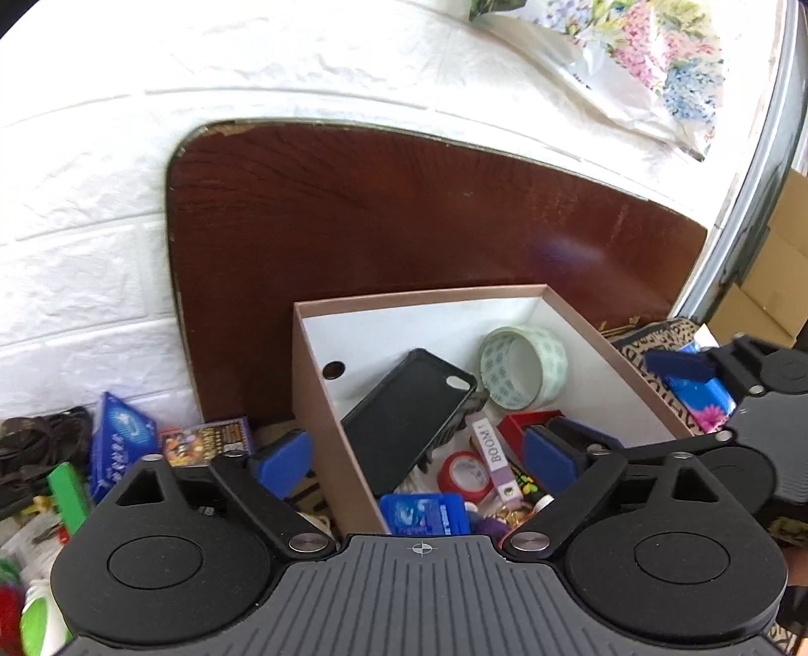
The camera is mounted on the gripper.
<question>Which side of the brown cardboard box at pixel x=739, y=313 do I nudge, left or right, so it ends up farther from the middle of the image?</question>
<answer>left</answer>
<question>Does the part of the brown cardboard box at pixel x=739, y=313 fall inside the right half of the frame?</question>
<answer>yes</answer>
